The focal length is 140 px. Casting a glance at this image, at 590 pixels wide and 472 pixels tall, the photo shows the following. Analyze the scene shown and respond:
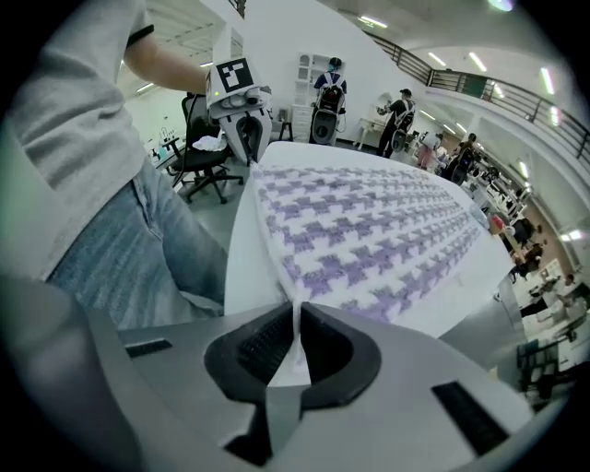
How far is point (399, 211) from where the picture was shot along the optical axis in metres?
0.222

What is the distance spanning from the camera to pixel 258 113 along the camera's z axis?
0.211 meters

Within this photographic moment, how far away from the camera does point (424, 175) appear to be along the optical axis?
1.303 ft

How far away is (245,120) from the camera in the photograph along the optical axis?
21.3 cm

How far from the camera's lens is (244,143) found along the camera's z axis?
228 mm

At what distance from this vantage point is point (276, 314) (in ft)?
0.271

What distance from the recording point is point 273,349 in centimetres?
7.7

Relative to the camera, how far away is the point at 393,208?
0.734 ft

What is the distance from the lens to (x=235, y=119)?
195mm
